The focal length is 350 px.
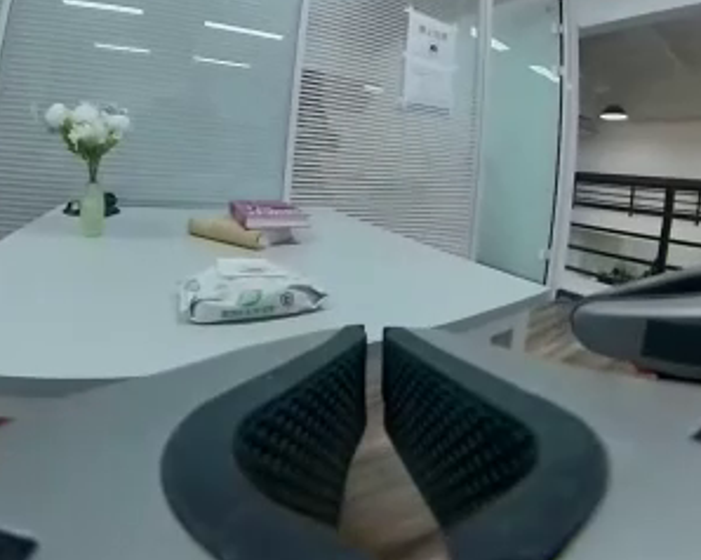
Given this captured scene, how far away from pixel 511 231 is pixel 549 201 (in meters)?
0.483

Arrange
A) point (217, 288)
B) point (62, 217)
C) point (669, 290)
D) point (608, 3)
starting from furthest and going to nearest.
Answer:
point (608, 3), point (62, 217), point (217, 288), point (669, 290)

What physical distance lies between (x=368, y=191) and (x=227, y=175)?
63.0cm

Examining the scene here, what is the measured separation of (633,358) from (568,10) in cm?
310.0

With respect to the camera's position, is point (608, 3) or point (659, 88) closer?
point (608, 3)

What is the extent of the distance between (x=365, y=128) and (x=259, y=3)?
27.44 inches

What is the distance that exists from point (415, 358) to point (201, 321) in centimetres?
42.0

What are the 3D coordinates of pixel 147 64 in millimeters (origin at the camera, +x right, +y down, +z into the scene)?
(-737, -693, 992)

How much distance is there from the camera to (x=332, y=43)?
1250 mm

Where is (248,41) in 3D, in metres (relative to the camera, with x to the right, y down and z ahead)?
(-0.410, -0.868, 1.104)

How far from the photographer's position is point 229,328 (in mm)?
476

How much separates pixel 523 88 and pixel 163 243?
2289mm

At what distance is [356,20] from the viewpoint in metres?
1.255

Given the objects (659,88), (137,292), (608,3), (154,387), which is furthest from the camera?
(659,88)

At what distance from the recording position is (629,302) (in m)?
0.153

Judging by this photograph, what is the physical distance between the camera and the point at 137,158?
1.102 meters

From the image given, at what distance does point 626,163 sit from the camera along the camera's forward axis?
3.095 m

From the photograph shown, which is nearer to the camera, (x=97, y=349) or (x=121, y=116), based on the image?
(x=97, y=349)

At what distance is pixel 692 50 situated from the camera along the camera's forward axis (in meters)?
2.045

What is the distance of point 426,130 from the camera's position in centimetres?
162.2

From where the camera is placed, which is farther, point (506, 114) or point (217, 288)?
point (506, 114)

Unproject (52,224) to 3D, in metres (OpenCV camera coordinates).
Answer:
(-0.768, -0.086, 0.785)

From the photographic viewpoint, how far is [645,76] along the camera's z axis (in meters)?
2.542
